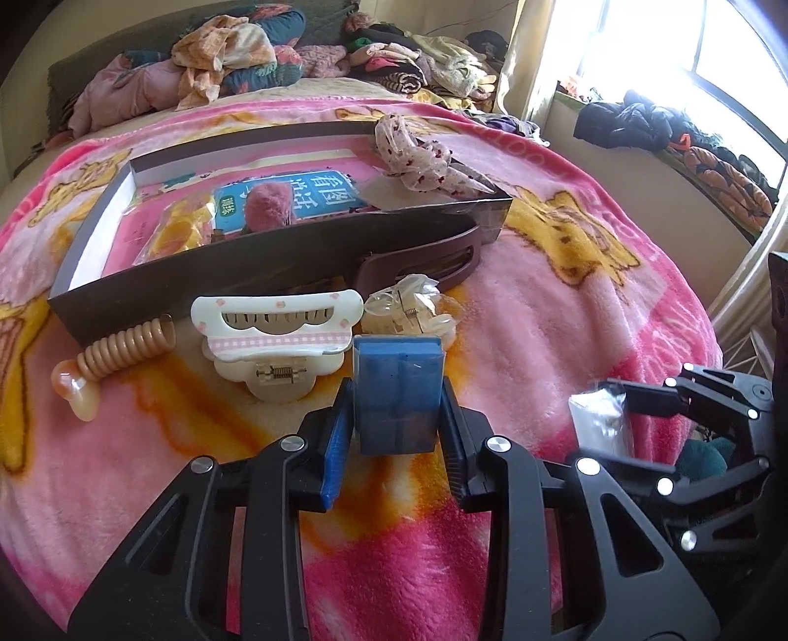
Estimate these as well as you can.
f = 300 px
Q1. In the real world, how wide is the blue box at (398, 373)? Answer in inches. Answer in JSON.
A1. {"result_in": 1.1}

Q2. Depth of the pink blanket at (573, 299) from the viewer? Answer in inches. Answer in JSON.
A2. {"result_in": 7.6}

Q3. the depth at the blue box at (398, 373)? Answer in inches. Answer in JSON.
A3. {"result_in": 3.8}

